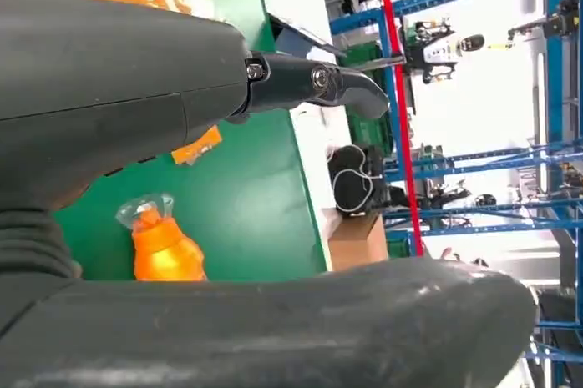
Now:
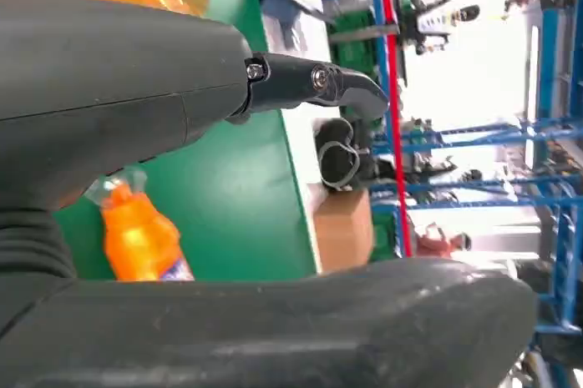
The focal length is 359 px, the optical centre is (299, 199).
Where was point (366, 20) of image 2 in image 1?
[373, 52]
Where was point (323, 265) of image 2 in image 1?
hidden
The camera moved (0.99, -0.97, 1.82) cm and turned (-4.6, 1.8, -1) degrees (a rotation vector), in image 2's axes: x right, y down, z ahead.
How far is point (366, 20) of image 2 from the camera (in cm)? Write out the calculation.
Match in image 1: (373, 52)
Lens distortion: small
Corrected for the turn = (373, 52) rotated by (4.6, -1.8, 1) degrees = (367, 19)
Shift in x = 367 − 366 = 1 px, too small to triangulate
Estimated depth ≈ 262.5 cm
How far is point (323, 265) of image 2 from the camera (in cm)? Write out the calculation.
Match in image 1: hidden, so can't triangulate
Estimated depth ≈ 111.0 cm
